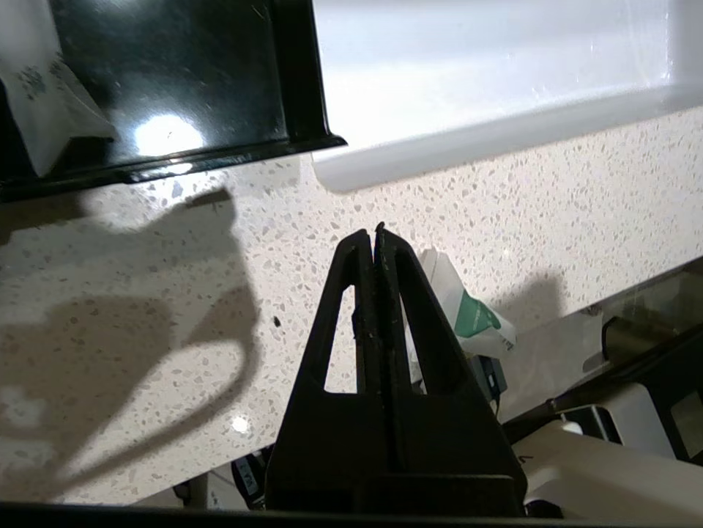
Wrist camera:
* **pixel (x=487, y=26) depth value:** 0.443 metres.
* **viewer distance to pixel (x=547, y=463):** 0.382 metres.
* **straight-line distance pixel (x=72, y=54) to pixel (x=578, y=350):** 1.829 metres.
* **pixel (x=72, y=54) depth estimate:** 0.182 metres.
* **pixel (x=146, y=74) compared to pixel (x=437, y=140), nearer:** Pixel (x=146, y=74).
